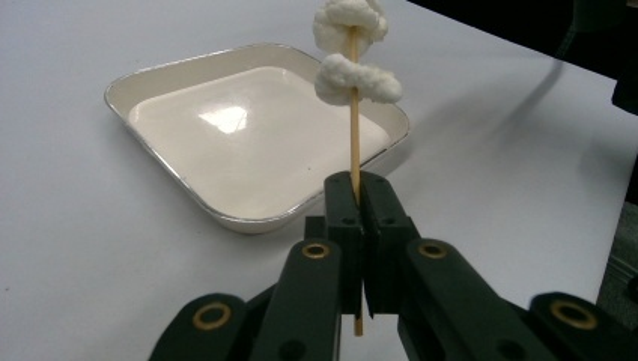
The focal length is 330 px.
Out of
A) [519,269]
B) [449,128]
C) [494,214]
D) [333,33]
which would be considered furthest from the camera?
[449,128]

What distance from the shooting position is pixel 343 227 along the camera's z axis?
75 mm

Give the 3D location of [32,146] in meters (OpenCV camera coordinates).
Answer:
(-0.156, -0.019, 0.176)

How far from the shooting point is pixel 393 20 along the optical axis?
429 millimetres

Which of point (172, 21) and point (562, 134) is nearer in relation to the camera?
point (562, 134)

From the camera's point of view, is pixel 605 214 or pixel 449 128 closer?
pixel 605 214

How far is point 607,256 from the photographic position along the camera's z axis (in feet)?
0.595

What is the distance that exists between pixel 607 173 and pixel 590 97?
0.145m

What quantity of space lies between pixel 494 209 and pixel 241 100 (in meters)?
0.182

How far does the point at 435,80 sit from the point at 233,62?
189 mm

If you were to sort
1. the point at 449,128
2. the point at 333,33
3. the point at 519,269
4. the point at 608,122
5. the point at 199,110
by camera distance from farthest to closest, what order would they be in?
the point at 608,122, the point at 449,128, the point at 199,110, the point at 519,269, the point at 333,33

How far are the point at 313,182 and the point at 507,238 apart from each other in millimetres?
113

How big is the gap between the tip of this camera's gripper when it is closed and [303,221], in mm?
58

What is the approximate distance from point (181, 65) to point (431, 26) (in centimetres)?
34.6

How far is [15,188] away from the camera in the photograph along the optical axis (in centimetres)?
15.5

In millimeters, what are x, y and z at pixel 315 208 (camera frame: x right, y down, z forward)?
(-2, 14, 172)

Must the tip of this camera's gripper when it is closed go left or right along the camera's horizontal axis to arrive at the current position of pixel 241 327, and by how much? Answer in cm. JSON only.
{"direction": "left", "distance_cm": 2.2}

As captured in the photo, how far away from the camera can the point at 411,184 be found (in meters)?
0.201

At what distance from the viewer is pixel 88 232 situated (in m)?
0.145

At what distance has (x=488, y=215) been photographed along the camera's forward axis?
0.192 meters

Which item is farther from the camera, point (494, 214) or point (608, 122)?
point (608, 122)

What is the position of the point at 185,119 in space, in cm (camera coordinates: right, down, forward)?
(-8.6, -3.9, 20.9)

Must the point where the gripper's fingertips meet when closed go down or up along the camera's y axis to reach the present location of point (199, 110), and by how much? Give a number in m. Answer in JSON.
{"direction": "up", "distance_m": 0.054}

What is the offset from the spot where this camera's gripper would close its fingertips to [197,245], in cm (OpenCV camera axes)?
(-6.5, 2.2, 3.5)

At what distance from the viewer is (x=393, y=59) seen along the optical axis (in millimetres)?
337

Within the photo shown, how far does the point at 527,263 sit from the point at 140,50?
31.4 cm

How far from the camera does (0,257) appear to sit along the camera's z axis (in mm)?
131
